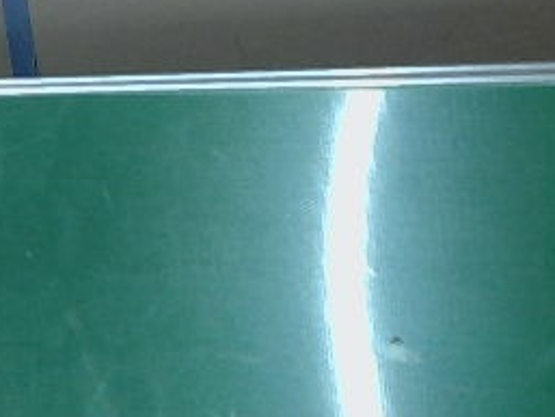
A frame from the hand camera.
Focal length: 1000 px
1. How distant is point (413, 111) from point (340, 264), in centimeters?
Approx. 4.2 cm.
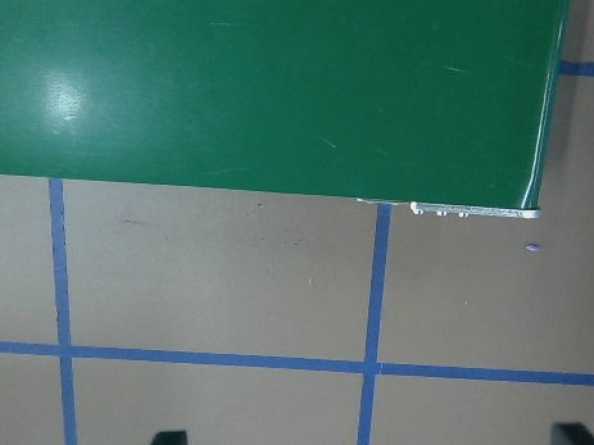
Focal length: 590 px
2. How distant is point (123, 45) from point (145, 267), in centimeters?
Approx. 17.7 cm.
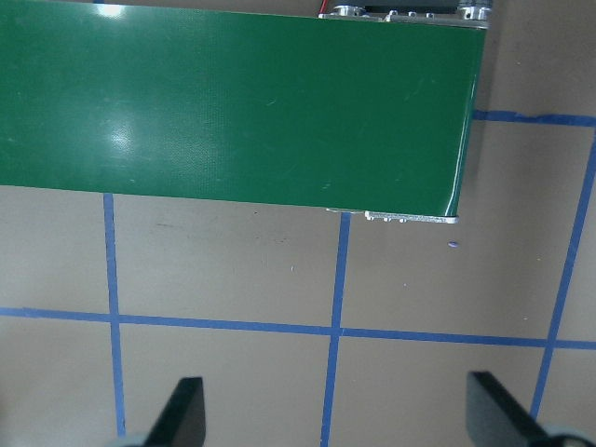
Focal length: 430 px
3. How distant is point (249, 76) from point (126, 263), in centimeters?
Approx. 24.4 cm.
